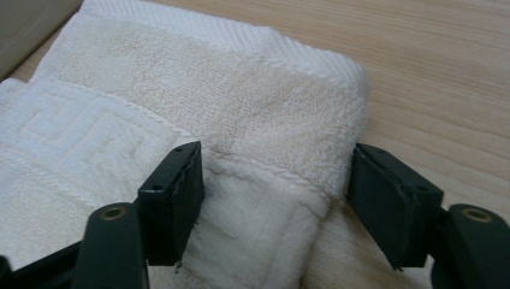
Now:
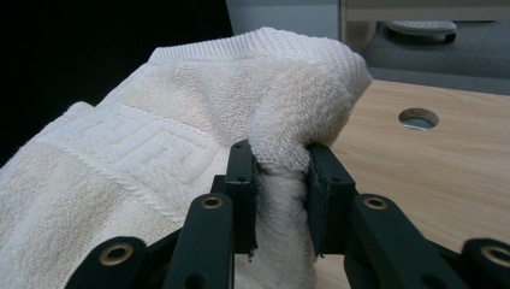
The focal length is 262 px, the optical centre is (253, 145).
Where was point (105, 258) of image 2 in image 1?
on the gripper
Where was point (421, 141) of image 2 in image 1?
out of view
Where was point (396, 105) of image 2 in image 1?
out of view
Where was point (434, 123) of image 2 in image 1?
out of view
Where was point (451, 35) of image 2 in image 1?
out of view
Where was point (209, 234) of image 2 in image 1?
on the gripper
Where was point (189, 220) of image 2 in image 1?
on the gripper
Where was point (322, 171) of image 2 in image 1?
on the gripper
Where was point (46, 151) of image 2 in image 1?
out of view
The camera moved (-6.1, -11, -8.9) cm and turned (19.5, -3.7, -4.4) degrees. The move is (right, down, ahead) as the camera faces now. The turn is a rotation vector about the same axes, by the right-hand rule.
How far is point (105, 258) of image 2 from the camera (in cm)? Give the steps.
Match in image 1: it moves with the camera, so can't triangulate
Estimated depth ~ 5.5 cm
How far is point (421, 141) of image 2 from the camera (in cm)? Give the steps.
Match in image 1: out of view, so can't triangulate
Estimated depth ~ 33.5 cm
